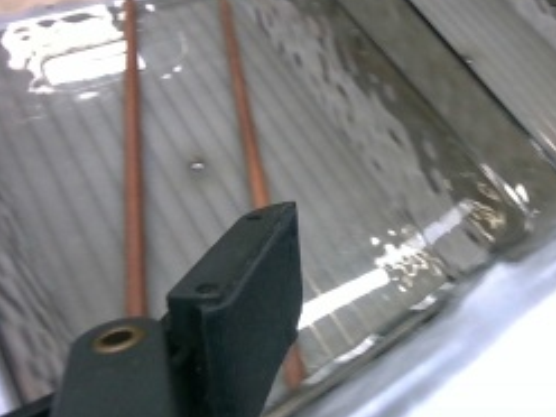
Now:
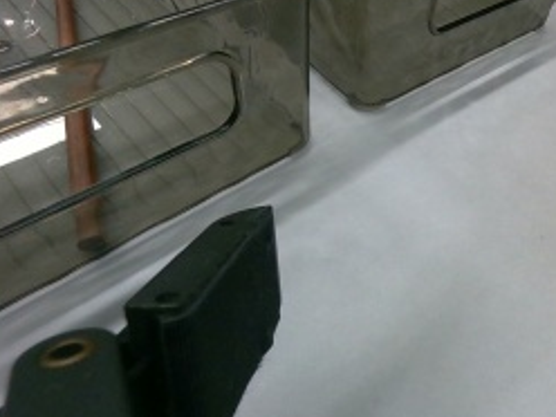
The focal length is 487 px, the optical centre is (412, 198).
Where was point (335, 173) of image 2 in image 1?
[482, 334]
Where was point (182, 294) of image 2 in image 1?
on the gripper
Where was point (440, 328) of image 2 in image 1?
out of view
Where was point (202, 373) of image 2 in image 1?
on the gripper
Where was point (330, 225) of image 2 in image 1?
[481, 392]
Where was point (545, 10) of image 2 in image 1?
out of view
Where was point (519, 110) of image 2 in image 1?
out of view
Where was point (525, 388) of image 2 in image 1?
out of view
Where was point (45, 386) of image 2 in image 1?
on the gripper
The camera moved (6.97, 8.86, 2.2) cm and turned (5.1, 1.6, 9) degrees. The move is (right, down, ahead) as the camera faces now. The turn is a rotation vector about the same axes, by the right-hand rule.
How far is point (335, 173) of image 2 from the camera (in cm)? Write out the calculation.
Same point in image 1: (482, 334)
Lens distortion: small
Without the rotation = (482, 334) rotated by (-5.1, -1.6, -9) degrees = (494, 369)
Disparity in y = 369 − 173 = 196 px
Pixels from centre = 369 − 198 = 171 px
Depth = (focal length × move down − pixels from centre × move ahead) ÷ disparity = (487 × 8.86 − 171 × 2.2) ÷ 196 = (4314.82 − 376.2) ÷ 196 = 3938.62 ÷ 196 = 20.1 cm
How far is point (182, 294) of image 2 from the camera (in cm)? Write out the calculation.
Same point in image 1: it moves with the camera, so can't triangulate
Estimated depth ≈ 6.5 cm
